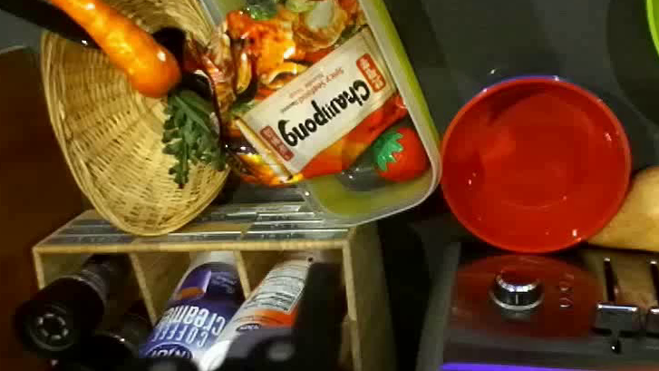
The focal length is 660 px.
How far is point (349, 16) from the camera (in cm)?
48.7
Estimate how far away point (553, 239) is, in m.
0.529
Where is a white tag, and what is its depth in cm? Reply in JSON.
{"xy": [345, 87], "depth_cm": 48.8}
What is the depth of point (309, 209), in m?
0.572
